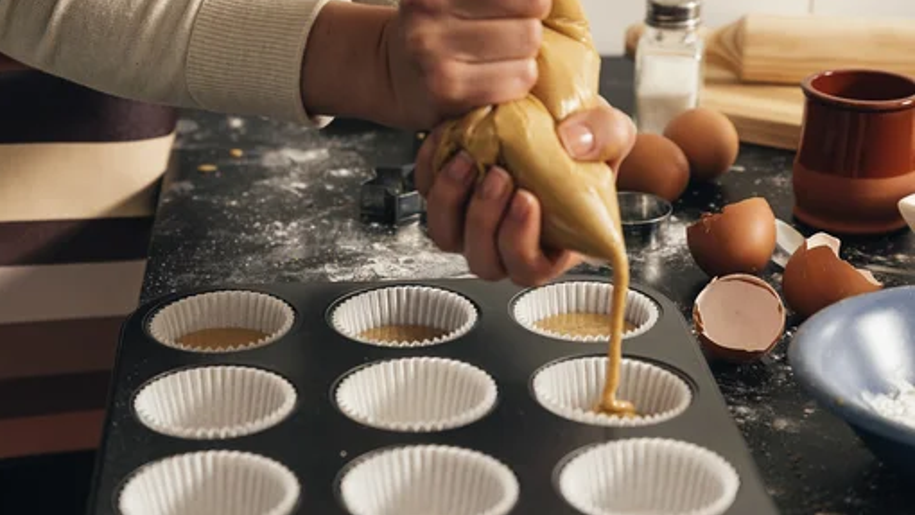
<question>Hey, how wide's the brown egg at pixel column 822, row 277 in inches? Reply in plain English.</question>
<answer>The brown egg at pixel column 822, row 277: about 1.7 inches.</answer>
<question>For this image, determine the depth of the brown egg at pixel column 822, row 277. Report lengths in inches. Reply in plain English.</question>
<answer>Roughly 41.3 inches.</answer>
<question>Say the depth of the metal cookie cutter at pixel column 392, row 196. Report lengths in inches. Reply in plain English.</question>
<answer>That's 46.4 inches.</answer>
